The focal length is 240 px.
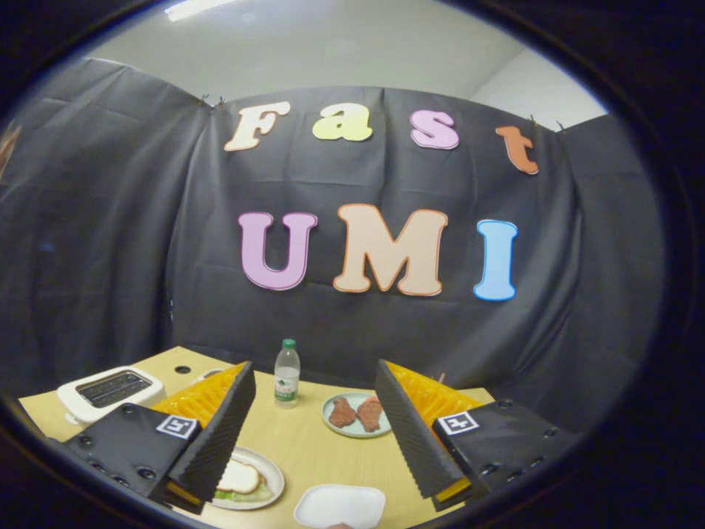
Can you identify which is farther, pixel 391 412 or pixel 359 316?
pixel 359 316

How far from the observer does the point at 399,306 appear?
27.78 inches

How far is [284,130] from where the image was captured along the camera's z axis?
729 millimetres

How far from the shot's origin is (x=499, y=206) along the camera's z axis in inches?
26.23

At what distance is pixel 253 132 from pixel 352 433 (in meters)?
1.131

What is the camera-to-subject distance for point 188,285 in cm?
77.1

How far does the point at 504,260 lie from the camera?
66.2cm

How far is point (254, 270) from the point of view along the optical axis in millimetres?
745

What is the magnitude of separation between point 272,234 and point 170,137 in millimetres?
725

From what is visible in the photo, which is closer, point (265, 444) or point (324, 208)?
point (265, 444)

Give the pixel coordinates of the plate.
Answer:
(273, 474)

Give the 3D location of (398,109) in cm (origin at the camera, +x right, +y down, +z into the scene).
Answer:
(19.1, -64.5, 69.0)

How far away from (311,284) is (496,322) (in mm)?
626

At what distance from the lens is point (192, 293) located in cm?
77.6

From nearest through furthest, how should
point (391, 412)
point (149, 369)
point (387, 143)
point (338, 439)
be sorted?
point (391, 412) → point (338, 439) → point (149, 369) → point (387, 143)

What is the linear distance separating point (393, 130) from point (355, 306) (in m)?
0.681

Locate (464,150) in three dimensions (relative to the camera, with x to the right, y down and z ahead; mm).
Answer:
(396, -442, 673)

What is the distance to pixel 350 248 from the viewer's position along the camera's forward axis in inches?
28.10
